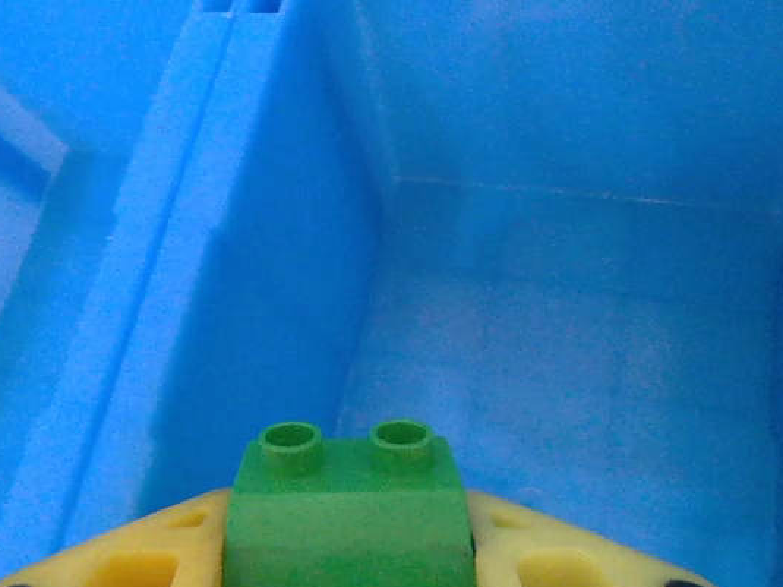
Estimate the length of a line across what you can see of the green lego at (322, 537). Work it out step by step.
Actual size ≈ 3.0 cm
Endpoints: (226, 537), (470, 537)
Size in the image = 470 - 226 = 244 px
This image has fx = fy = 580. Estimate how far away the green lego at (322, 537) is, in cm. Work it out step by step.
Distance = focal length × actual size / size in the image = 580 × 3.0 / 244 = 7.1 cm
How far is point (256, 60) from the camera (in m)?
0.116
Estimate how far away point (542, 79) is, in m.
0.148
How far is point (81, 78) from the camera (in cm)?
20.7
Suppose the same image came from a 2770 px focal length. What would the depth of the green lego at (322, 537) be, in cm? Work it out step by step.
Distance = focal length × actual size / size in the image = 2770 × 3.0 / 244 = 34.1 cm
